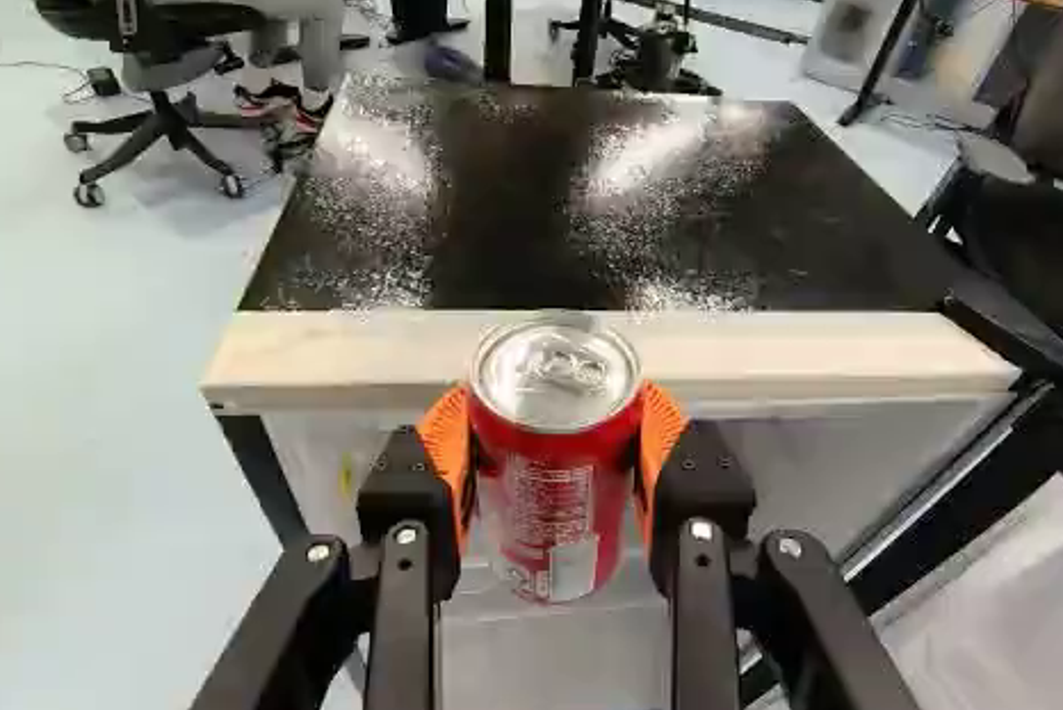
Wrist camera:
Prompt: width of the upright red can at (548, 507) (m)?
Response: 0.046 m

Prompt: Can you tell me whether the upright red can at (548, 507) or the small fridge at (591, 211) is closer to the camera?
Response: the upright red can

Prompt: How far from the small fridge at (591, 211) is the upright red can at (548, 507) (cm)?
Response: 25.3 cm

